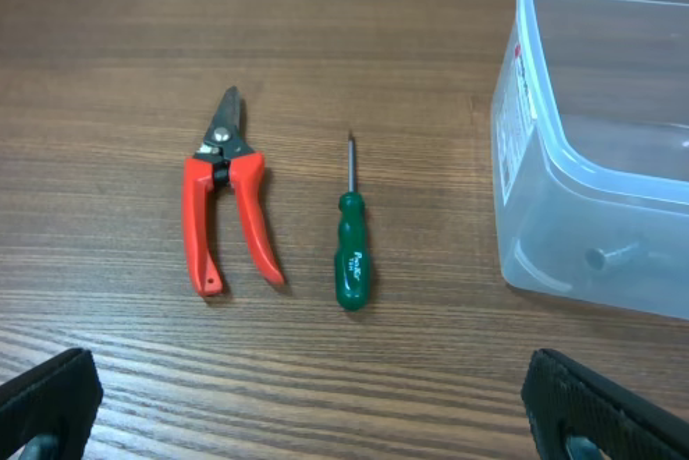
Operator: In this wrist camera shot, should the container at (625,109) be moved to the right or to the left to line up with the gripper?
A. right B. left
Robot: B. left
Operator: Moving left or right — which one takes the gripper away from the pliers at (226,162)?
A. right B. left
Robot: A. right
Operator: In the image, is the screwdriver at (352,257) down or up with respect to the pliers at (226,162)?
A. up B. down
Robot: B. down
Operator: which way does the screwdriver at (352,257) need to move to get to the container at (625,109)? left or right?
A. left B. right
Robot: B. right
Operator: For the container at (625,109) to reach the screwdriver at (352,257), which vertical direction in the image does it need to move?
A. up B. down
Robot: B. down
